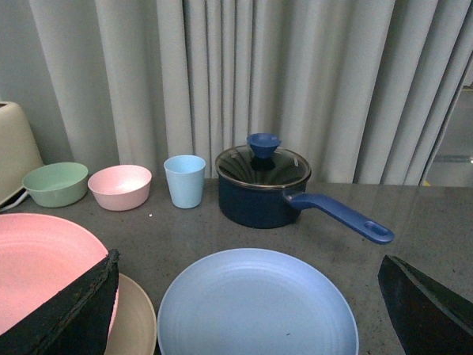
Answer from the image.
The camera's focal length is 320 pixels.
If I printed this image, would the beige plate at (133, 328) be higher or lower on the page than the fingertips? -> Lower.
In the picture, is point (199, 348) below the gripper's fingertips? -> Yep.
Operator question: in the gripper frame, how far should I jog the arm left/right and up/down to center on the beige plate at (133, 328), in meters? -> Left 0.105 m; down 0.235 m.
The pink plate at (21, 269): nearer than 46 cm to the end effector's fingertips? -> Yep.
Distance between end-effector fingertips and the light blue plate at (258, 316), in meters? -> 0.311 m.
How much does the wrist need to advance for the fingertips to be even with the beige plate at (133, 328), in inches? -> 6.0 in.
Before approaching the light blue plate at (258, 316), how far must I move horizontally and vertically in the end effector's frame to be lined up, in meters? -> Right 0.038 m; down 0.251 m.
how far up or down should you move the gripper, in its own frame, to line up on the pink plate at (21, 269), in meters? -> Down 0.187 m.
